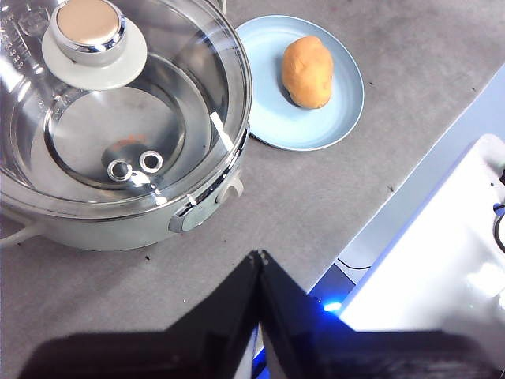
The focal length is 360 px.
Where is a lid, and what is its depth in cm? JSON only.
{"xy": [123, 150], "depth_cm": 36.4}
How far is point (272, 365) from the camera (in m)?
0.10
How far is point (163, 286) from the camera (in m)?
0.38
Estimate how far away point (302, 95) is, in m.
0.44
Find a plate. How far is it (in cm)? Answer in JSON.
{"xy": [285, 125], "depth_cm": 46.2}
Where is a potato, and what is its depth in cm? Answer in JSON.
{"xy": [308, 61], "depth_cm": 43.4}
